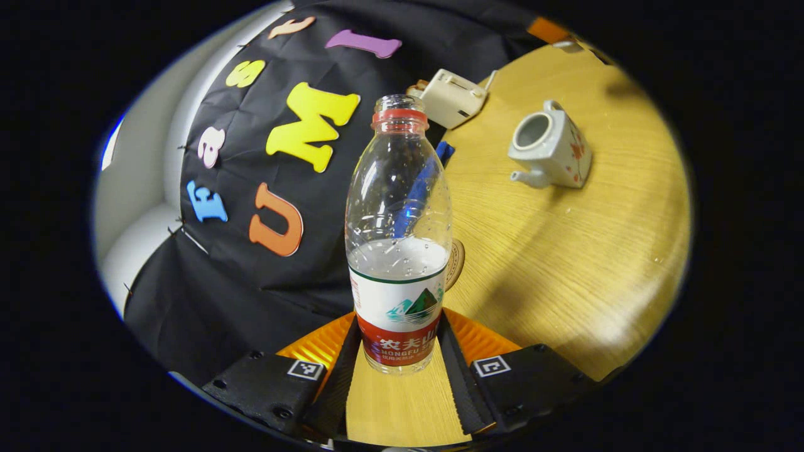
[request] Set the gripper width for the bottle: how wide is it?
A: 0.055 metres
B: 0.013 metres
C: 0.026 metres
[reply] A
